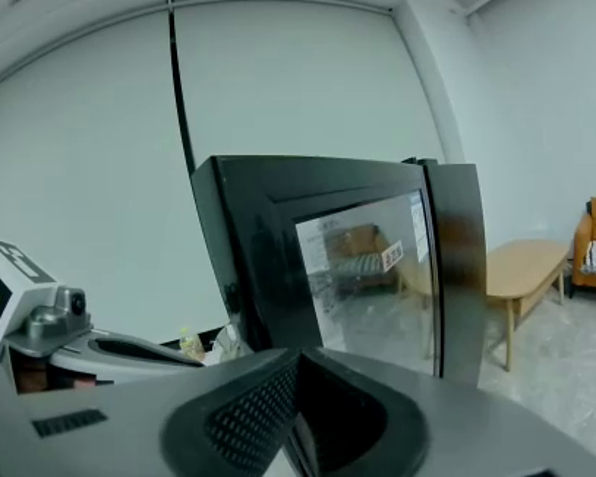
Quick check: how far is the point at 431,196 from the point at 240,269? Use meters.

0.370 m.

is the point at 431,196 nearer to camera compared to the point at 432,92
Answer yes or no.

Yes.

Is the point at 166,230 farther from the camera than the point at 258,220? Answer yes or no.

Yes.

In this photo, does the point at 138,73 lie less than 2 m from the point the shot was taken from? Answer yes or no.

Yes.

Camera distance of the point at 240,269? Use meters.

0.114 m.

